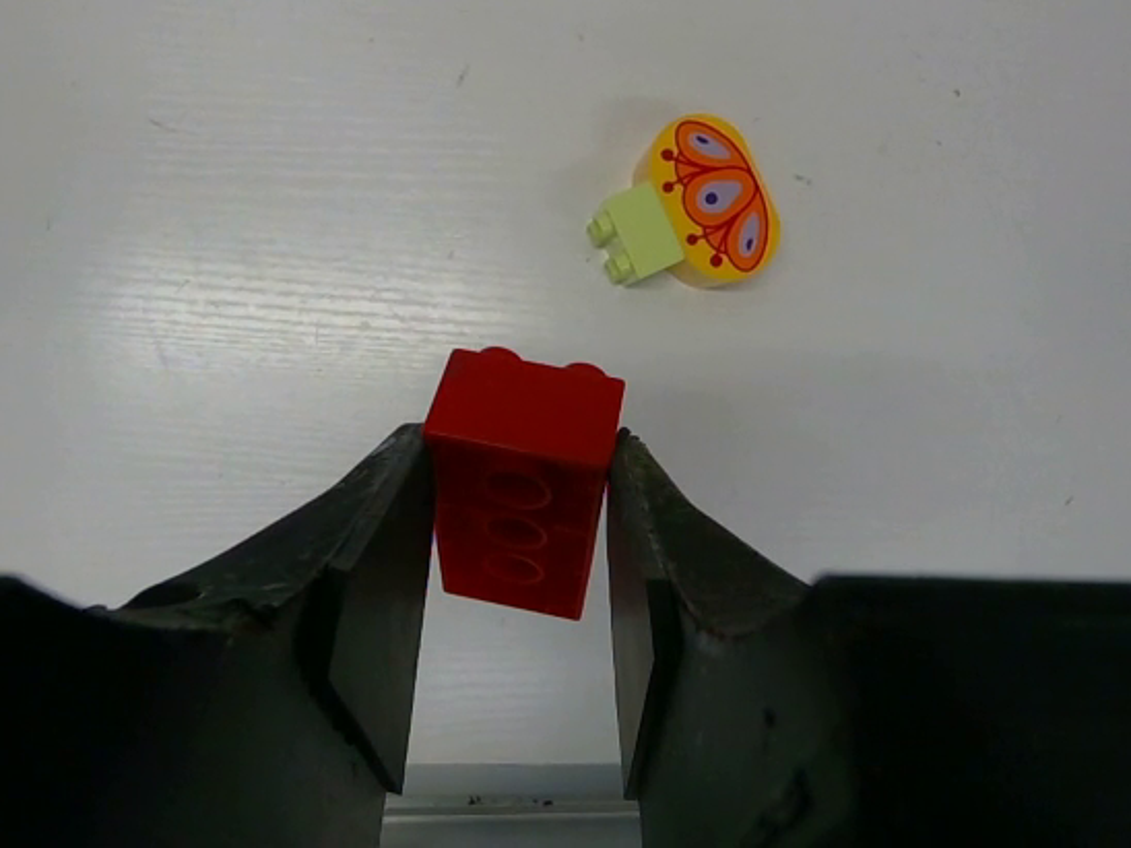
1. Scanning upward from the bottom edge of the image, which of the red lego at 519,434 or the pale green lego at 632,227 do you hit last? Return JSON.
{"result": "the pale green lego"}
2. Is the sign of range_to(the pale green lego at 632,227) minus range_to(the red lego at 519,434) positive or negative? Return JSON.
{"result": "positive"}
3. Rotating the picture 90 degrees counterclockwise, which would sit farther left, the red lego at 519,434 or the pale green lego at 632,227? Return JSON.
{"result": "the pale green lego"}
